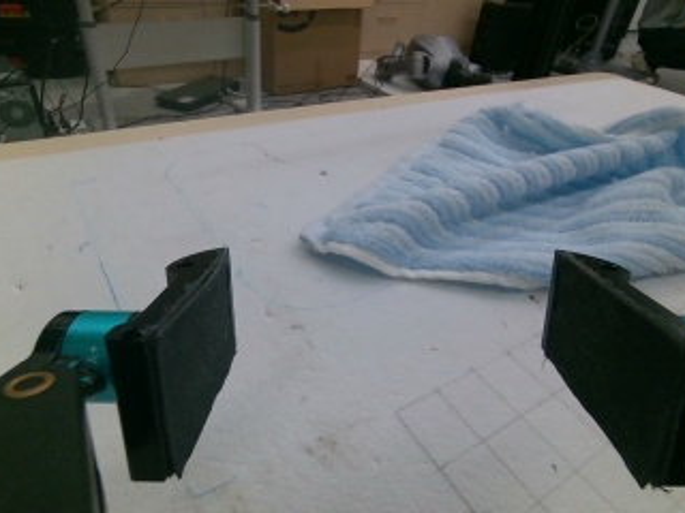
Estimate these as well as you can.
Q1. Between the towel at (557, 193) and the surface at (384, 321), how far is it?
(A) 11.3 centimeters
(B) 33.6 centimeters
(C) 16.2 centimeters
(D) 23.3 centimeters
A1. (C) 16.2 centimeters

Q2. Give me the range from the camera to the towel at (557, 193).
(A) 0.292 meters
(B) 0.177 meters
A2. (A) 0.292 meters

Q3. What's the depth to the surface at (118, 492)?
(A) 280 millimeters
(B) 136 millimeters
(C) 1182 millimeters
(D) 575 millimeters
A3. (B) 136 millimeters

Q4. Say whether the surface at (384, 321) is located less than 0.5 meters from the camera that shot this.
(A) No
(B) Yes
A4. (B) Yes

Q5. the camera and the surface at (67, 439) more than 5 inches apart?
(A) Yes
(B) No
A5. (B) No

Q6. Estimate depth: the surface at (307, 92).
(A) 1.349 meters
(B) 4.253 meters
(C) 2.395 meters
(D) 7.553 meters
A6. (C) 2.395 meters

